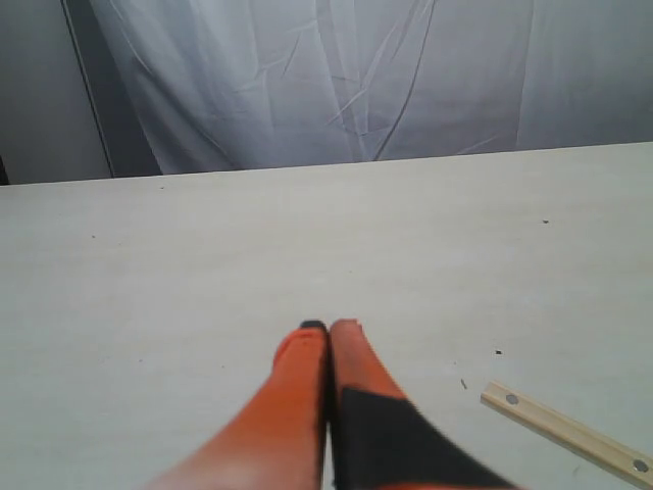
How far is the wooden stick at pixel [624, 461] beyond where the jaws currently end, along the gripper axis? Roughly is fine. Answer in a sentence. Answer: The wooden stick lies ahead of the gripper tips, along the gripper axis, by 13 cm.
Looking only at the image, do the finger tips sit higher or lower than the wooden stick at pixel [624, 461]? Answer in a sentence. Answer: The finger tips are higher in the image.
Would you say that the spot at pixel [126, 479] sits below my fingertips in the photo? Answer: Yes.
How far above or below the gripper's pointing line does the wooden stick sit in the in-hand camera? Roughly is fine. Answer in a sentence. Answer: In the eye-in-hand camera, the up/down gap between the gripper's aim and the wooden stick is 16 cm down.
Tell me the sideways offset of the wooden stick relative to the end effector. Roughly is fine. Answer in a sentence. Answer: The arm's lateral step to align the jaws with the wooden stick is 17 cm right.
